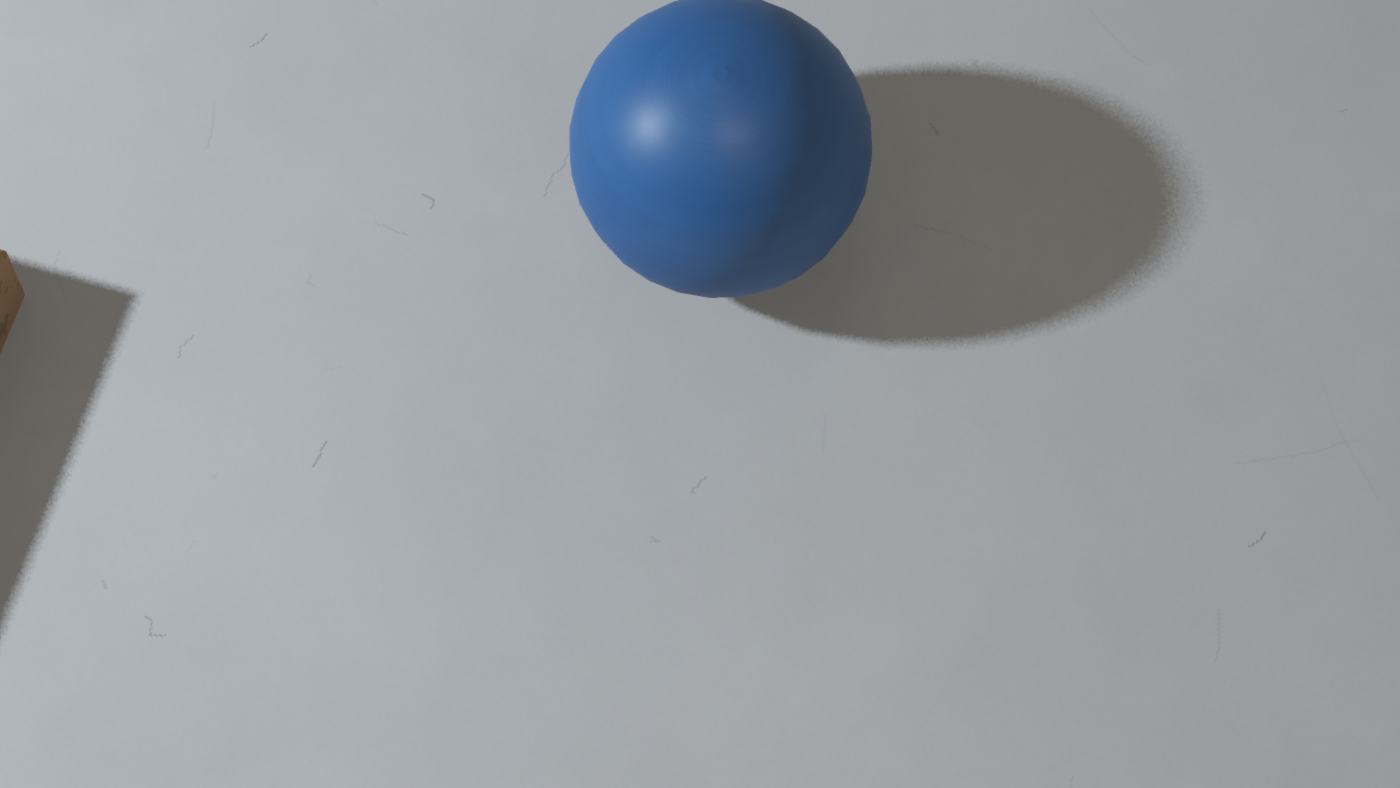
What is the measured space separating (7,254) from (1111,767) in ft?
0.74

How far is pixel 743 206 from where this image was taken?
0.66m

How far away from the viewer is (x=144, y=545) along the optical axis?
682 mm

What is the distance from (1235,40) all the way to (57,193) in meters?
0.23

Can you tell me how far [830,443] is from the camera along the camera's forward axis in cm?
68.9

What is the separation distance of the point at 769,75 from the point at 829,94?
0.042 feet

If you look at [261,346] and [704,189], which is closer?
[704,189]

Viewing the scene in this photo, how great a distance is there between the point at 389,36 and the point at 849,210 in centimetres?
11.0

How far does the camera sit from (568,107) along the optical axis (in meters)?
0.72

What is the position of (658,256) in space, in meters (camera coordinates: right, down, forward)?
(-0.008, -0.025, 0.667)

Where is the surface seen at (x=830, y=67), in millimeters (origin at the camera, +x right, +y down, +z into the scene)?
(24, -60, 667)

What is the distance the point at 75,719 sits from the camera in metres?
0.67

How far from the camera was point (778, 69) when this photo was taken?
2.160ft

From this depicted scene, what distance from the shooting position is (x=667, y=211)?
65.9cm

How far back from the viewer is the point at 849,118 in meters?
0.67
